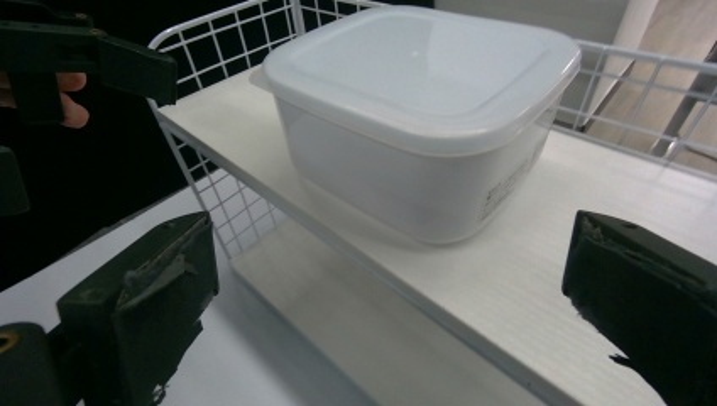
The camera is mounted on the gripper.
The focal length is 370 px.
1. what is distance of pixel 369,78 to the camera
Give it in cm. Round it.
approximately 16 cm
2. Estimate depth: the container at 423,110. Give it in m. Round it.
approximately 0.13 m
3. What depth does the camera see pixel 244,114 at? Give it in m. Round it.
approximately 0.27 m
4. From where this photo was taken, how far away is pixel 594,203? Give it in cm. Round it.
approximately 18 cm
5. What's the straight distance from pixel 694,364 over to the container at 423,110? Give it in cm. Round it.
approximately 10 cm
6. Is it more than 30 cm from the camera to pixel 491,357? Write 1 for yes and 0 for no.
0
